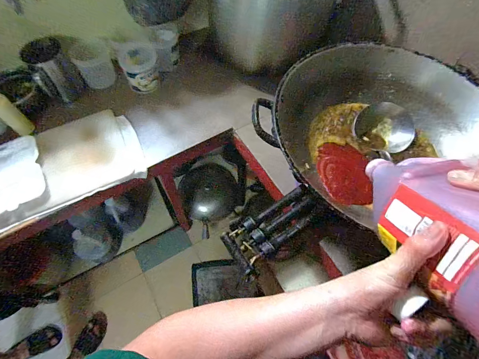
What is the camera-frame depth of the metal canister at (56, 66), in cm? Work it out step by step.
Opposite edges: (32, 40), (74, 101)
True size across the line of sight ≈ 23.7 cm
Size in pixels = √((74 - 32)² + (101 - 40)²) = 74 px
Focal length ≈ 260 px
Depth = focal length × true size / size in pixels = 260 × 23.7 / 74 = 83.3 cm
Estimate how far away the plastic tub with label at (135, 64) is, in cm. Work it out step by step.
Opposite edges: (139, 41), (139, 93)
True size across the line of sight ≈ 17.0 cm
Size in pixels = 93 - 41 = 52 px
Depth = focal length × true size / size in pixels = 260 × 17.0 / 52 = 85.0 cm
